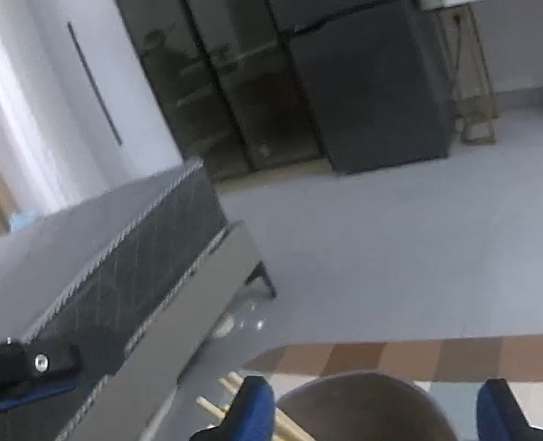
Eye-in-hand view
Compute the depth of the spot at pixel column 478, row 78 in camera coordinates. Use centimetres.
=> about 186.9 cm
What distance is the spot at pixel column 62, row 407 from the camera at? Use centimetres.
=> about 75.9 cm
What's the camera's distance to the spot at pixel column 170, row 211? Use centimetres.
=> about 107.7 cm
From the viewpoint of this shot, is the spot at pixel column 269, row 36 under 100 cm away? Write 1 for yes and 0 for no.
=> 0
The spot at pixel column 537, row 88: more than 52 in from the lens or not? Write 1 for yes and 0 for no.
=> 1
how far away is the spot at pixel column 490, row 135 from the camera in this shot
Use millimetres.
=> about 1708 mm
